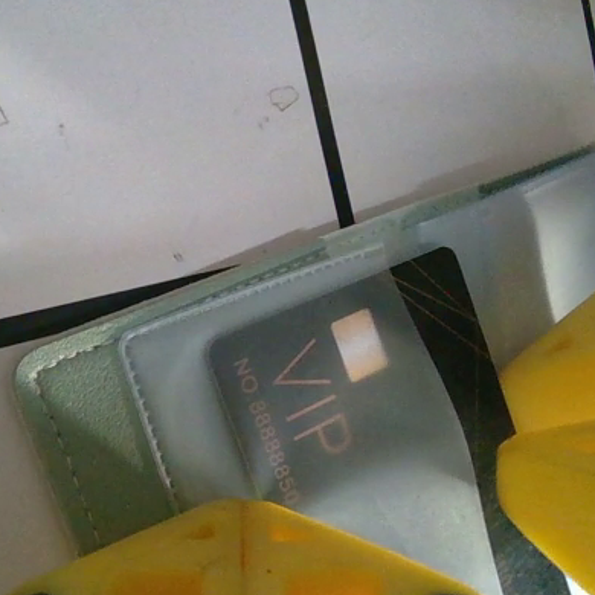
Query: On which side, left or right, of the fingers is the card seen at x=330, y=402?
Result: Confirmed: right.
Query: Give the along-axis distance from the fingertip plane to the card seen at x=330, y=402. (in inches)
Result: It's 0.6 inches.
